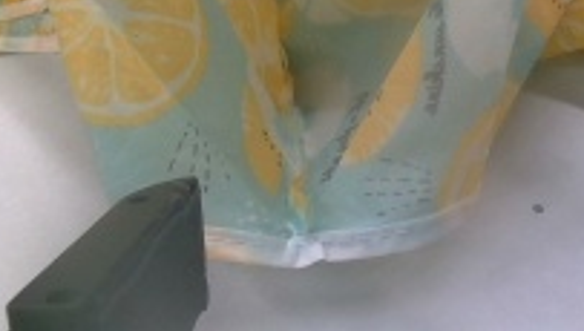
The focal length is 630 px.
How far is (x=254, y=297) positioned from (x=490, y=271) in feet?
0.210

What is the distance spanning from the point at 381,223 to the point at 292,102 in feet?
0.245

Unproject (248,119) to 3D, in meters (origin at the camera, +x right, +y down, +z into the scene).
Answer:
(-0.011, -0.012, 0.172)

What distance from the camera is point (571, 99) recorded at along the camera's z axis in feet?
0.640

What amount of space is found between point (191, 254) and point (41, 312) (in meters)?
0.030

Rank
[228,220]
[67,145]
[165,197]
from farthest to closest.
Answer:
[67,145], [228,220], [165,197]

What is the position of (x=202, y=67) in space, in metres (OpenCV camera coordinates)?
(-0.022, -0.025, 0.166)

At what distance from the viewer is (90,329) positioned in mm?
67

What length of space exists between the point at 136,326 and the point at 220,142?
8.8cm

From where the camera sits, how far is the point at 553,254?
15.9 centimetres

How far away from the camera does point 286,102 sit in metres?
0.208

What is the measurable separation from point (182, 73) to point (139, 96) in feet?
0.039

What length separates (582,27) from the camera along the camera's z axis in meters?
0.181

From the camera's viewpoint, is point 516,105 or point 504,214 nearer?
point 504,214

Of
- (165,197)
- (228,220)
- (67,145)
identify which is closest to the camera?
(165,197)

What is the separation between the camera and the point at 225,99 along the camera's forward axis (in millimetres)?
169

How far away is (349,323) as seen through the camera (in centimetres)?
16.0

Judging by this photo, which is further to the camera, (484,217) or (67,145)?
(67,145)

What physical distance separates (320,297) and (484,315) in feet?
0.143

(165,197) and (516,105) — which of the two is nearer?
(165,197)

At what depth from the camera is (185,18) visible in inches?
6.49

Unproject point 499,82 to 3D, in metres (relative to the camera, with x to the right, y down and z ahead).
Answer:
(0.049, -0.020, 0.142)

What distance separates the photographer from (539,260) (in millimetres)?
158
